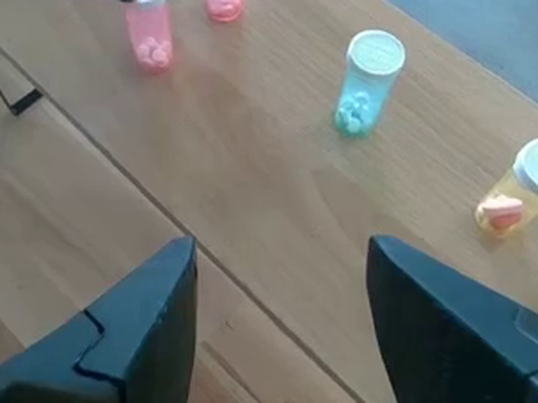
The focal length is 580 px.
<question>depth from camera for the red-orange bottle near [528, 187]
[centimetres] Format: JSON</question>
<answer>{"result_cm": 24.7}</answer>
<question>More than 1cm wide: is that true of the teal bottle near [368, 80]? Format: JSON</question>
<answer>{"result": true}</answer>
<question>How far does the red-orange bottle near [528, 187] sit from the teal bottle near [368, 80] in centimetres? Format: JSON</question>
<answer>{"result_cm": 8.5}</answer>
<question>What is the depth value of the teal bottle near [368, 80] in centimetres? Format: JSON</question>
<answer>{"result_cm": 27.6}</answer>
